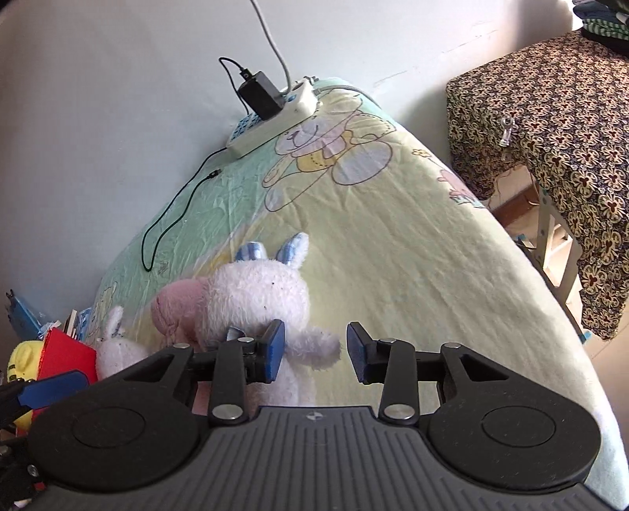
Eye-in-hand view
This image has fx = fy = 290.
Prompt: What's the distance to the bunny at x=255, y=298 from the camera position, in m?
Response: 0.140 m from the camera.

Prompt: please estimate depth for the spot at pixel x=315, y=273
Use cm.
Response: 22.6 cm.

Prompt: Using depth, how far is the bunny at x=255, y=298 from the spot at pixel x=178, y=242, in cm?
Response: Close to 34.3 cm.

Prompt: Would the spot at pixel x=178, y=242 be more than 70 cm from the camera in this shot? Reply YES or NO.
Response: NO.

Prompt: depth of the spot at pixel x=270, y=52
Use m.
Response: I'd say 0.439 m.

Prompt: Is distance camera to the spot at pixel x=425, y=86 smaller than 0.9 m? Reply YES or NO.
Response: YES.

